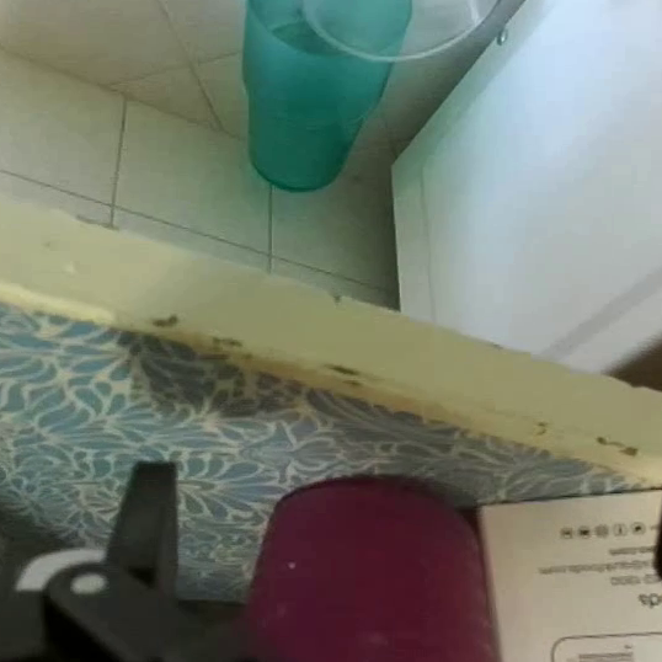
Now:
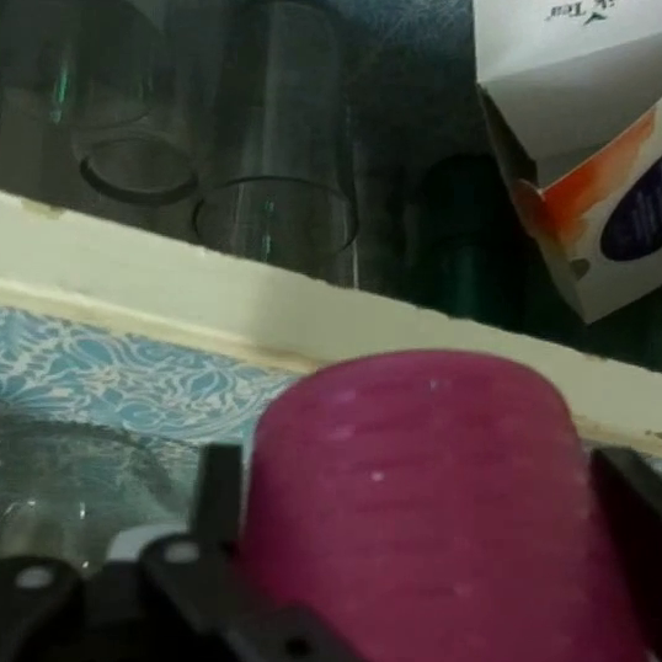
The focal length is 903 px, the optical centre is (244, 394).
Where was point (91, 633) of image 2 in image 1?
on the gripper
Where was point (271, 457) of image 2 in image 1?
moved
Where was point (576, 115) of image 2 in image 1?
out of view
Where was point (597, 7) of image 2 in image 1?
out of view
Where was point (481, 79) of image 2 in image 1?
out of view
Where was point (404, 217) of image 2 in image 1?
out of view
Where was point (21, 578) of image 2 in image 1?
on the gripper
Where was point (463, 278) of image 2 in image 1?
out of view
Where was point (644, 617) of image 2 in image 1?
on the gripper
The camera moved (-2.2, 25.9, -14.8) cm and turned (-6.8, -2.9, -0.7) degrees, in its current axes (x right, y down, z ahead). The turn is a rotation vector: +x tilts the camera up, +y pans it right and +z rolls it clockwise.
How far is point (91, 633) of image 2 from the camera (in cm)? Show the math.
In image 1: it moves with the camera, so can't triangulate
Depth ≈ 11.3 cm
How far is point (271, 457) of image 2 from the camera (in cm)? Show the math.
In image 1: it moved, so can't triangulate
Depth ≈ 15.6 cm
